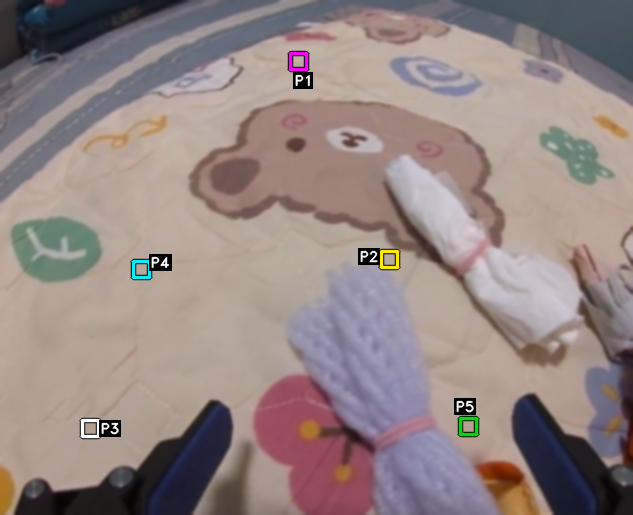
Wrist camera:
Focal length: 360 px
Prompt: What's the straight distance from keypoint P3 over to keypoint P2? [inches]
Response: approximately 7.4 inches

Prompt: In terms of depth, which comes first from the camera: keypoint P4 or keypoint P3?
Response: keypoint P3

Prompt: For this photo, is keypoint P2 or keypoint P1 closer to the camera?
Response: keypoint P2

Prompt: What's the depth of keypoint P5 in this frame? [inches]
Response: approximately 5.6 inches

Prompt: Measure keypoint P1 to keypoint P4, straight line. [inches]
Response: approximately 12.8 inches

